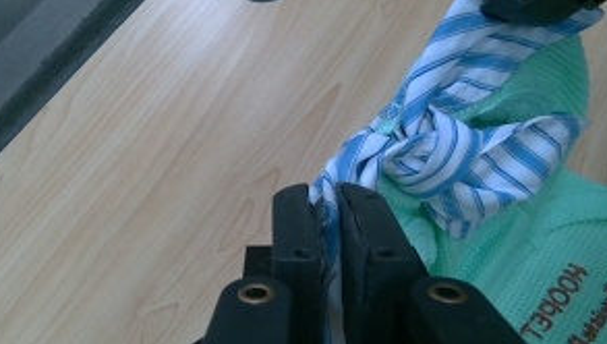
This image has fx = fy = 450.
<question>Along the viewing direction, how far away is pixel <40, 56>? Measure in mm. Tell me briefly.</question>
<answer>It's about 1081 mm away.</answer>
<question>i need the depth for the knot at <419, 144>
Measure in mm. Tell me briefly.</question>
<answer>About 101 mm.</answer>
<question>closest to cam between pixel <518, 56> and pixel <54, 59>? Tell me briefly.</question>
<answer>Pretty sure it's pixel <518, 56>.</answer>
